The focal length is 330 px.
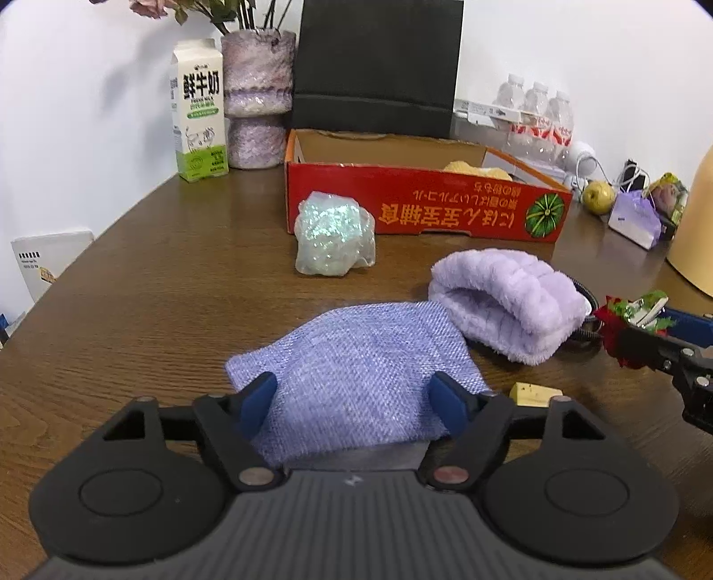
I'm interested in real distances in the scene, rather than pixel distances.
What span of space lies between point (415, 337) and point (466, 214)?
0.648ft

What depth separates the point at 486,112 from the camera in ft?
1.501

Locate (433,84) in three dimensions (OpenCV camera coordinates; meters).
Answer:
(0.124, -0.333, 0.433)

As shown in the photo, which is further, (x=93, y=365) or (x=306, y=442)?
(x=93, y=365)

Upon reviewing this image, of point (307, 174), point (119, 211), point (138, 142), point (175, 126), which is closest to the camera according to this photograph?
point (307, 174)

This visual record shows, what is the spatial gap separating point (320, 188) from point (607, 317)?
24.5 centimetres

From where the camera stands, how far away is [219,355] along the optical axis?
18.3 centimetres

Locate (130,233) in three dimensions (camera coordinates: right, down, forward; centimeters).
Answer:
(-25.0, -7.1, 30.6)

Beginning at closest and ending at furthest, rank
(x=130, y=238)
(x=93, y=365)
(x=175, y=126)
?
1. (x=93, y=365)
2. (x=130, y=238)
3. (x=175, y=126)

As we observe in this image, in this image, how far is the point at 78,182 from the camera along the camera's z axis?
568 mm

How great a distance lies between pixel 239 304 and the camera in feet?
0.729

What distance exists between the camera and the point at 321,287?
9.62 inches

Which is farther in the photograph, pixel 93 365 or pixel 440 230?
pixel 440 230

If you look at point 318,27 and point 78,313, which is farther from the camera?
point 318,27

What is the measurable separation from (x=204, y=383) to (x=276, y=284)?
100 millimetres

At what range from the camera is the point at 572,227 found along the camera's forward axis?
425mm

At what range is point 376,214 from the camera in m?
0.307

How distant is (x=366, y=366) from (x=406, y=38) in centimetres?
49.8

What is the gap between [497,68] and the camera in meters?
0.498

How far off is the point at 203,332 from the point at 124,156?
0.638 m

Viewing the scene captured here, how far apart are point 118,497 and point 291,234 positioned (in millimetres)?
289

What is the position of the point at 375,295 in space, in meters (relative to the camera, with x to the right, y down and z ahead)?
(0.015, -0.002, 0.242)

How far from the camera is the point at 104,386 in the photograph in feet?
0.495
